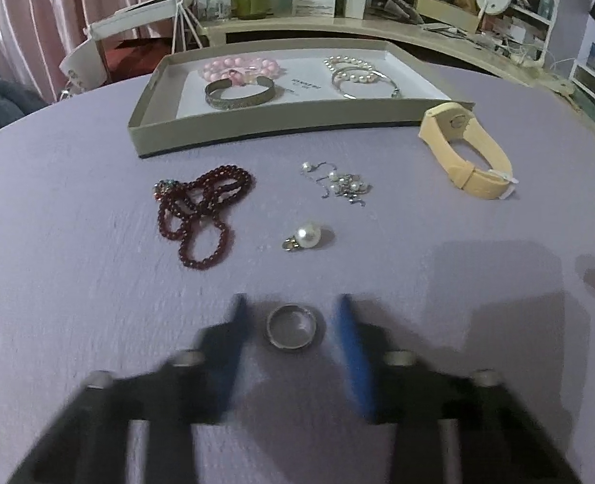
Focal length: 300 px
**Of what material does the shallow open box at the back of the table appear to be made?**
Cardboard or paperboard

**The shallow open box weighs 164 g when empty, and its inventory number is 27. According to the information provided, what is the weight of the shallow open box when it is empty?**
The shallow open box weighs 164 g when empty.

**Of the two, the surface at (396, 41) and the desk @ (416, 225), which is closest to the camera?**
The desk @ (416, 225).

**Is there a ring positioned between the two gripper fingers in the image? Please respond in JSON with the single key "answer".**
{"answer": "yes"}

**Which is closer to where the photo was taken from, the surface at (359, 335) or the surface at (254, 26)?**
The surface at (359, 335).

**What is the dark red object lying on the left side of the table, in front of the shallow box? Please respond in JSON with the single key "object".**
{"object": "string of beads"}

